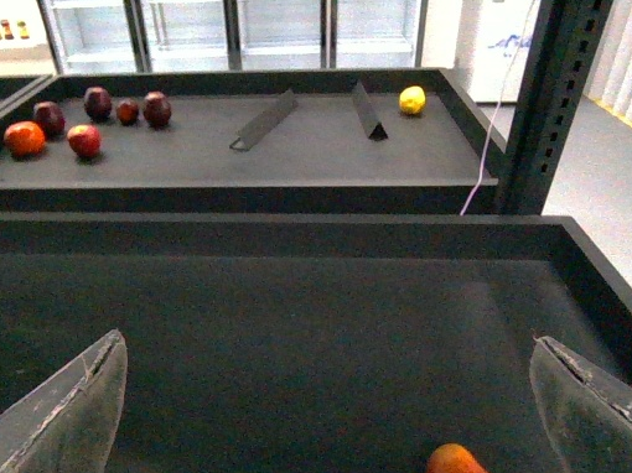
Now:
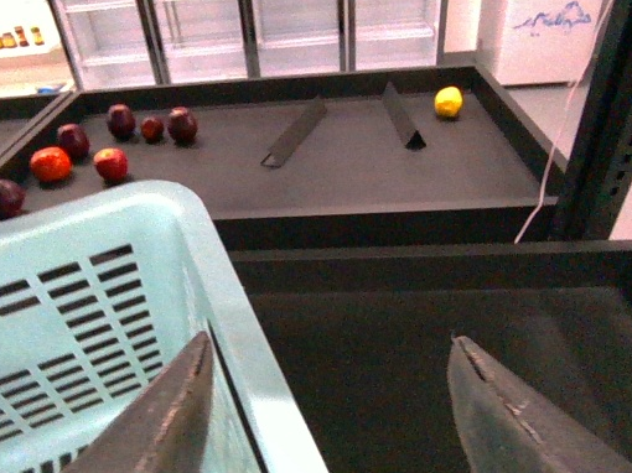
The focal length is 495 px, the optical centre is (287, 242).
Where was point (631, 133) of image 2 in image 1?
[558, 112]
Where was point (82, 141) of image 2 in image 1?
[57, 119]
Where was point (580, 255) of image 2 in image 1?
[515, 228]
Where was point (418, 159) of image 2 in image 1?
[378, 147]
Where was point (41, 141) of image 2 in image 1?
[17, 116]
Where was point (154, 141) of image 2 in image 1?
[129, 123]
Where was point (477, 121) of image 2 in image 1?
[438, 119]
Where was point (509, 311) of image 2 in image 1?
[448, 277]
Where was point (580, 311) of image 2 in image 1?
[513, 279]
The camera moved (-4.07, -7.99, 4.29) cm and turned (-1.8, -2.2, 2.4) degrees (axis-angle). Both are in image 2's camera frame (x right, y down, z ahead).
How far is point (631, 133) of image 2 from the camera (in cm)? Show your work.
Match in image 1: (558, 112)
Lens distortion: small
With the camera's turn undone = (558, 112) rotated by (1.8, 2.2, -2.4) degrees = (580, 80)
Disparity in y = 80 - 133 = -53 px
Pixels from centre = 80 - 242 = -162 px
Depth = (focal length · move down - pixels from centre · move ahead) / disparity = (495 · (-7.99) - (-162) · 4.29) / (-53) = (-3955.05 - (-694.98)) / (-53) = -3260.07 / (-53) = 61.5 cm
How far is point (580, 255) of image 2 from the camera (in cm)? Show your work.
Match in image 1: (515, 228)
Lens distortion: small
With the camera's turn undone = (515, 228) rotated by (1.8, 2.2, -2.4) degrees = (538, 202)
Disparity in y = 202 - 255 = -53 px
Pixels from centre = 202 - 242 = -40 px
Depth = (focal length · move down - pixels from centre · move ahead) / disparity = (495 · (-7.99) - (-40) · 4.29) / (-53) = (-3955.05 - (-171.6)) / (-53) = -3783.45 / (-53) = 71.4 cm
